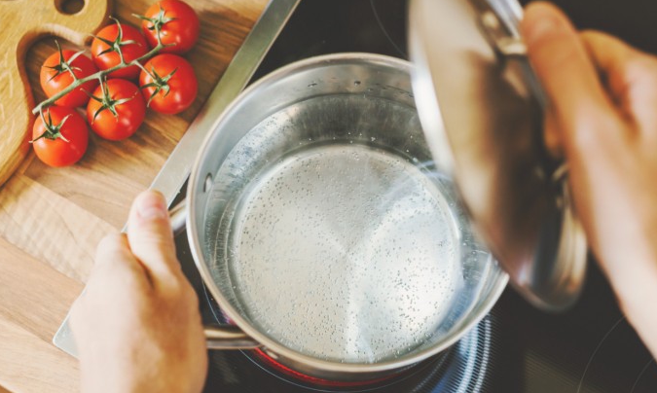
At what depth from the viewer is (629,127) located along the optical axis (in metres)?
0.44

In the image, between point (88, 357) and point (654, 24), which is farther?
point (654, 24)

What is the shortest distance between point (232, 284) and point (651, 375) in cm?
43

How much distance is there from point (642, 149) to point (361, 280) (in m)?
0.32

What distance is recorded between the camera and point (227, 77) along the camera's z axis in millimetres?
685

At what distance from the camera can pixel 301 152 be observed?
73 centimetres

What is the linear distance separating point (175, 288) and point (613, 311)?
445 millimetres

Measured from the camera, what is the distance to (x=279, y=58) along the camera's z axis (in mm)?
693

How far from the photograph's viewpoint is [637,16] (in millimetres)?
738

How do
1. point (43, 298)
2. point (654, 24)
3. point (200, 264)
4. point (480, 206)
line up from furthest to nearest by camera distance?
point (654, 24)
point (43, 298)
point (200, 264)
point (480, 206)

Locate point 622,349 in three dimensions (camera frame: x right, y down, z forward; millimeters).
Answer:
(294, 153, 627)

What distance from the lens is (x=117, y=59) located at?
66 centimetres

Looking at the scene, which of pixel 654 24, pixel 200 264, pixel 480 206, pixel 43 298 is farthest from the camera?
pixel 654 24

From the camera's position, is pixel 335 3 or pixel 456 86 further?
pixel 335 3

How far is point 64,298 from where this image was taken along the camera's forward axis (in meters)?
0.62

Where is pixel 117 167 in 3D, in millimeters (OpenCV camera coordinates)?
(-234, -32, 663)

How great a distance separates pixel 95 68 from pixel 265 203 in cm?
24

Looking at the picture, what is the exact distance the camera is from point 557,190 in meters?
0.46

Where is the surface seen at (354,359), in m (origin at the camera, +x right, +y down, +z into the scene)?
(0.03, 0.17, 0.63)

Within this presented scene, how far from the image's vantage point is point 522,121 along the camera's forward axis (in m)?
0.44

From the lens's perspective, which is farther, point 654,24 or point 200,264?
point 654,24

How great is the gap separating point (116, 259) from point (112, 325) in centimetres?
5

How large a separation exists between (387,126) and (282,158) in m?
0.13
